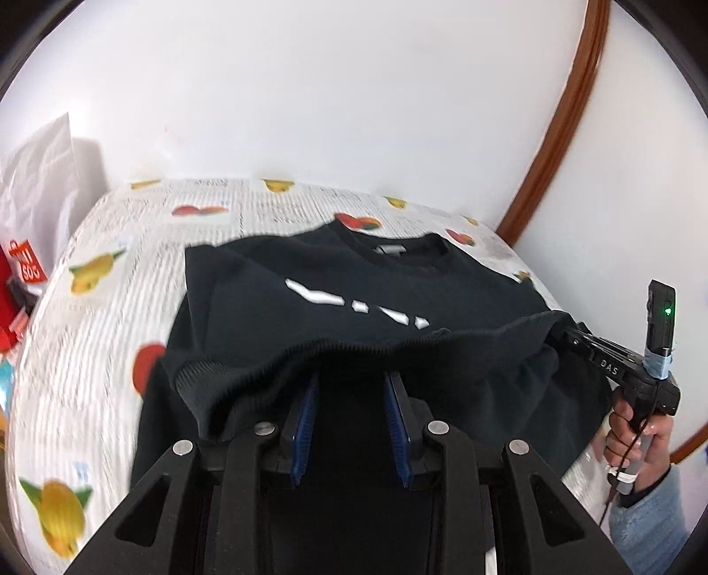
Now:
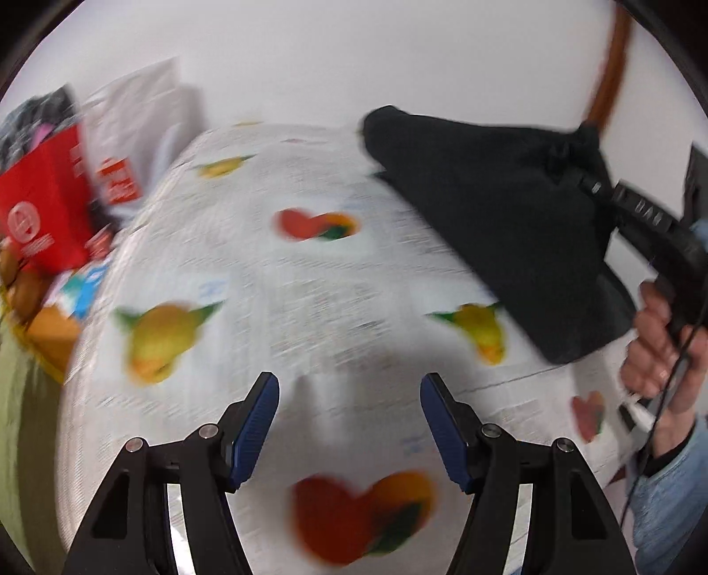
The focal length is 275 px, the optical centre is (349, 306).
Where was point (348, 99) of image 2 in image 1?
[254, 143]
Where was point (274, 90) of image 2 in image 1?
[170, 140]
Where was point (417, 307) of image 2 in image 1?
hidden
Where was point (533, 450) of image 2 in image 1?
on the gripper
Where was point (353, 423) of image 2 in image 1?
out of view
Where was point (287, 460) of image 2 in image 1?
out of view
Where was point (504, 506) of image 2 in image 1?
on the gripper
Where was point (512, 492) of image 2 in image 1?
on the gripper
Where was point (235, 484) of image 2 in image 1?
on the gripper
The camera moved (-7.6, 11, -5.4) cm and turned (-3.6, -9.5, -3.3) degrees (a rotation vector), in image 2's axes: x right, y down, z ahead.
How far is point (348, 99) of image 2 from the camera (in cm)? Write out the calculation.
Same point in image 1: (254, 143)
Lens distortion: too large to triangulate
Depth by eye ~ 42.7 cm
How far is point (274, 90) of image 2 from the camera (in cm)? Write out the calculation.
Same point in image 1: (170, 140)
Lens distortion: too large to triangulate
Depth by eye ~ 38.9 cm
